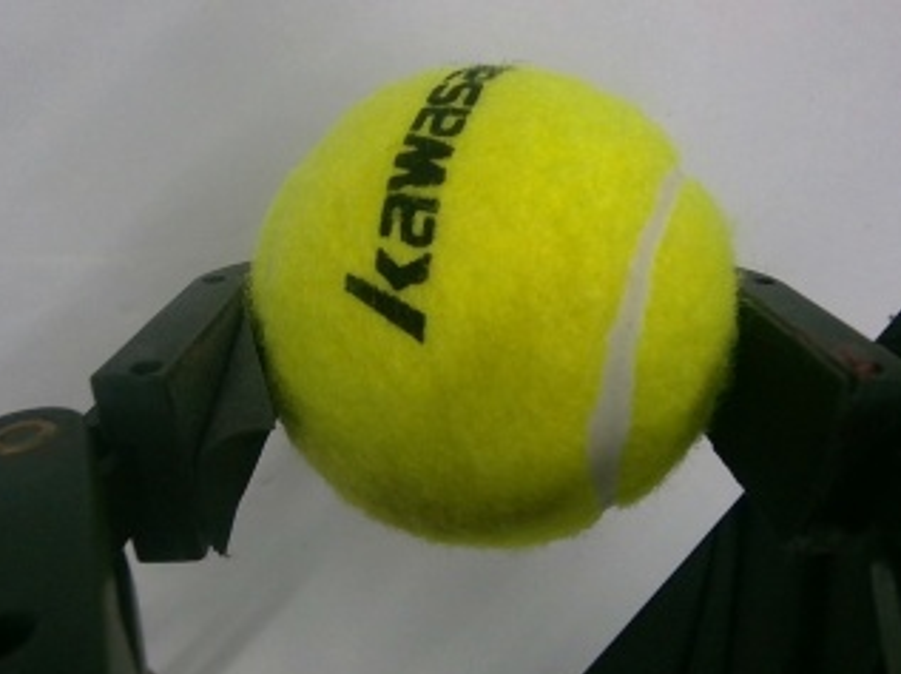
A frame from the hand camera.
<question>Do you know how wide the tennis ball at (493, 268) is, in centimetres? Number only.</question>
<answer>6.9</answer>
